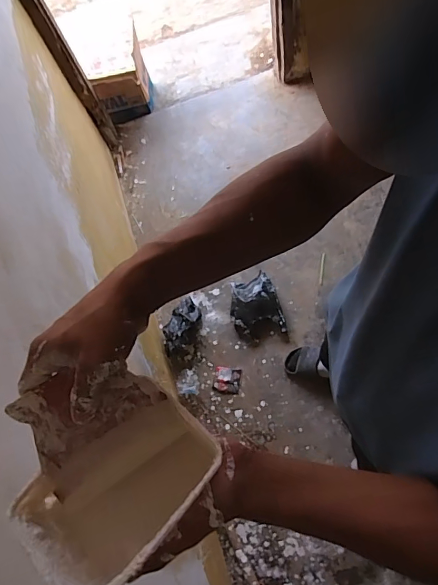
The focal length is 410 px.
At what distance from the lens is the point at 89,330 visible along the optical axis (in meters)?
0.336

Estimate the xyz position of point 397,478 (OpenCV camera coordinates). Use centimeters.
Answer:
(16.5, 17.2, 35.5)

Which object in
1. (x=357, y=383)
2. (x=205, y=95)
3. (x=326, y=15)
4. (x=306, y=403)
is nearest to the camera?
(x=357, y=383)

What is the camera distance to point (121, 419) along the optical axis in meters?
0.364

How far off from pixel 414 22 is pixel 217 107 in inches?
34.00

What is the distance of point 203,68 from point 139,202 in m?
0.775

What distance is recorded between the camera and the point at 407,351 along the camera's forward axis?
0.337 meters

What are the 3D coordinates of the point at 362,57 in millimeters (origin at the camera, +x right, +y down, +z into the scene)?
(622, -1005, 1789)

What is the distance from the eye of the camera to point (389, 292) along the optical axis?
335mm

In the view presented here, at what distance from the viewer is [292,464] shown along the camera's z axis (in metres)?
0.376

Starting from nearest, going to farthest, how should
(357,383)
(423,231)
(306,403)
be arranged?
(423,231) < (357,383) < (306,403)

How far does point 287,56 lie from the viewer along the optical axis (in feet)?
5.679

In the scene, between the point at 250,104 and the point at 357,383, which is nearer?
the point at 357,383

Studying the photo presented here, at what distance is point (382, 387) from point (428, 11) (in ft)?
5.974

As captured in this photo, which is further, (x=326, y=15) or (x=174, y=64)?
(x=174, y=64)

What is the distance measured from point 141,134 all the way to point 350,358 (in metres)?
1.619

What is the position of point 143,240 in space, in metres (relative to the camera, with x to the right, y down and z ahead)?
(-0.303, -0.207, 1.706)

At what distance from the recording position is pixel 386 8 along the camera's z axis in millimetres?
1671

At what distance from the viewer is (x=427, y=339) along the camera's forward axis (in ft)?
1.000

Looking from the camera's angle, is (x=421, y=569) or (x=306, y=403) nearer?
(x=421, y=569)

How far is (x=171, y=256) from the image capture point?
363mm

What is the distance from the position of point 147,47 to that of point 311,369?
1.769 m

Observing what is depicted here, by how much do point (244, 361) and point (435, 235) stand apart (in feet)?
3.897
